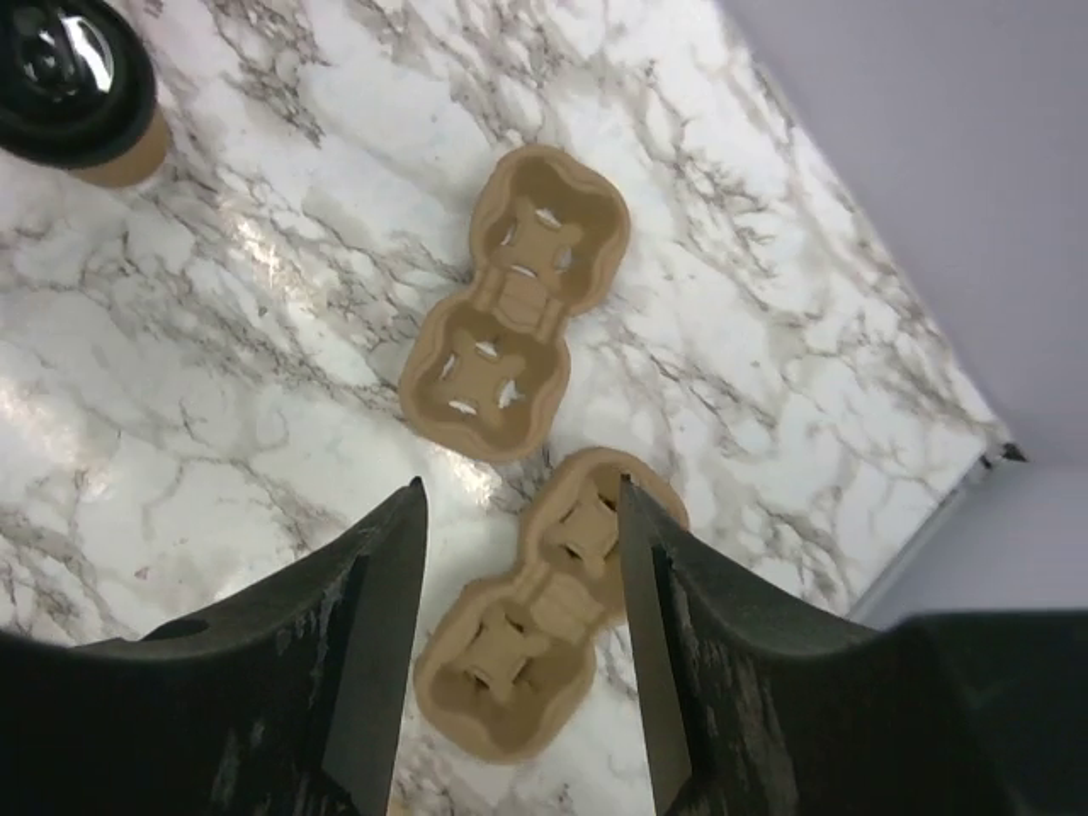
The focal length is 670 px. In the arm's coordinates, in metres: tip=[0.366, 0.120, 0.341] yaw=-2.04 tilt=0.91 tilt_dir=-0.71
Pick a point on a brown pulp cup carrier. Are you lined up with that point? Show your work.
Brown pulp cup carrier: pixel (485, 374)
Going straight down, the gripper lands at: (400, 441)
Gap right in the image ≈ 0.061 m
Gap up in the image ≈ 0.046 m
Image right, in the arm's axes = (cos(yaw), sin(yaw)) = (cos(-2.04), sin(-2.04)) = (-0.452, -0.892)
Image up, in the arm's axes = (-sin(yaw), cos(yaw)) = (0.892, -0.452)
Move = gap right × image right + gap up × image up = 0.061 × (-0.452, -0.892) + 0.046 × (0.892, -0.452) = (0.013, -0.075) m
Target = tip + move = (0.366, 0.120) + (0.013, -0.075) = (0.379, 0.045) m
Length of the move = √(0.013² + (-0.075)²) = 0.076 m
Lined up (within 0.02 m)? 0.076 ≥ 0.02, so no
